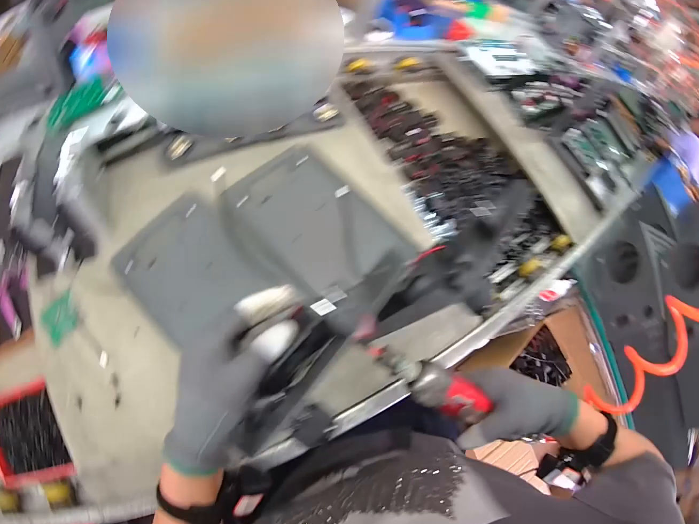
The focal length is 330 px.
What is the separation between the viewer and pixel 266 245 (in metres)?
0.392

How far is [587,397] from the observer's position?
670 millimetres

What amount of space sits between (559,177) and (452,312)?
480 mm

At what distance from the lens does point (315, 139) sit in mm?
477

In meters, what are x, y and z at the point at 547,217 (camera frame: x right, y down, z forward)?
(0.470, -0.104, 0.671)

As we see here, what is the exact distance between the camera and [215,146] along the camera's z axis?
437mm

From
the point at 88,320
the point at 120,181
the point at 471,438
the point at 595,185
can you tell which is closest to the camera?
the point at 471,438

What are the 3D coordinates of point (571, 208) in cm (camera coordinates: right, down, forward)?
(51.4, -12.1, 62.4)

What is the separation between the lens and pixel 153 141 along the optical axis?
39.6cm

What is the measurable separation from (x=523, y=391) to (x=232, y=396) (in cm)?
25.9

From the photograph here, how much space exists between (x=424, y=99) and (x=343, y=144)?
1.111 feet

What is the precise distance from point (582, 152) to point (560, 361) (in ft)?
1.890

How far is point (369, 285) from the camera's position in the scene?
1.028 feet

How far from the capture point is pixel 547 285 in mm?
535

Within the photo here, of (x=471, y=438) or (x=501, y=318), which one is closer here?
(x=471, y=438)

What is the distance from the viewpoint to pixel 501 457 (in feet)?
1.913

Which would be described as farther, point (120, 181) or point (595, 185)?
point (595, 185)

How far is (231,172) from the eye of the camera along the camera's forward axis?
0.419 m

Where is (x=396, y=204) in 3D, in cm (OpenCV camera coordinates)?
(6.9, -8.3, 46.8)

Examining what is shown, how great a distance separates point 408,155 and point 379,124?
0.281 ft

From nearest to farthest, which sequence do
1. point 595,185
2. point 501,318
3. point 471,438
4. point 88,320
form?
point 471,438, point 88,320, point 501,318, point 595,185

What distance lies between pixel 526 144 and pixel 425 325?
20.43 inches

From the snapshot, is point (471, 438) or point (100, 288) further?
point (100, 288)
